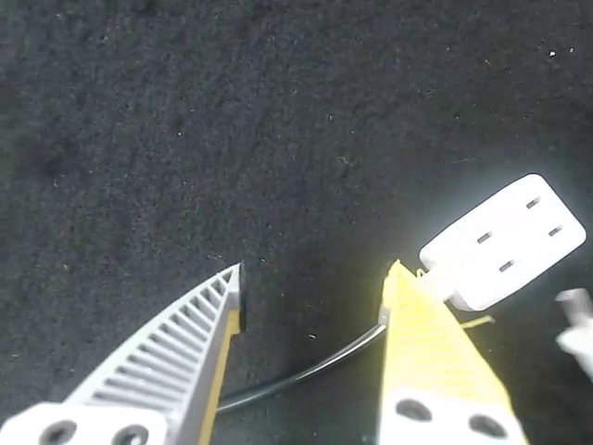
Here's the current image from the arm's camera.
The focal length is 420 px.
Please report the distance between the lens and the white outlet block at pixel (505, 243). I'd estimate 14.5 cm.
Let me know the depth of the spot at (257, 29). Maybe 18.1 cm.
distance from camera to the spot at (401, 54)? Approximately 18.0 cm.
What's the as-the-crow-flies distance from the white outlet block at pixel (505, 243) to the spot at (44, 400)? About 16.7 cm, straight-line.
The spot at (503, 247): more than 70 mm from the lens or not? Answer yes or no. Yes
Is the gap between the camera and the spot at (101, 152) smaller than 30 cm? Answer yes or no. Yes
